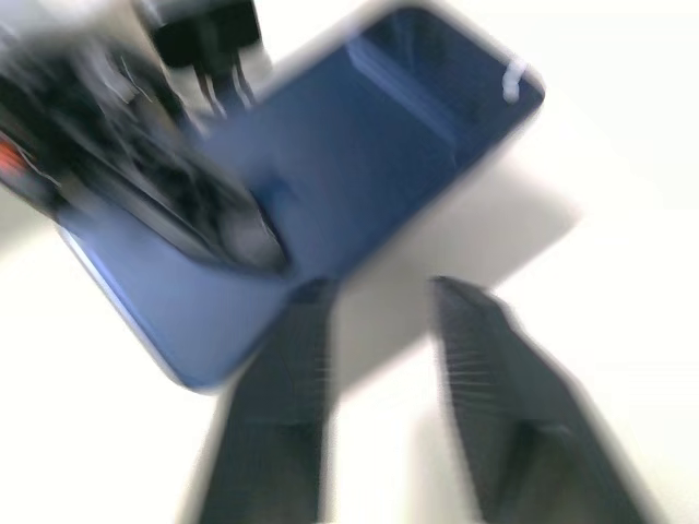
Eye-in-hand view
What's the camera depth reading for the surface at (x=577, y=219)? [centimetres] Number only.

19.4

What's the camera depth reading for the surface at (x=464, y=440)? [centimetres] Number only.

7.7

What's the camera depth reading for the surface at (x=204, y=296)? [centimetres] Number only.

13.0

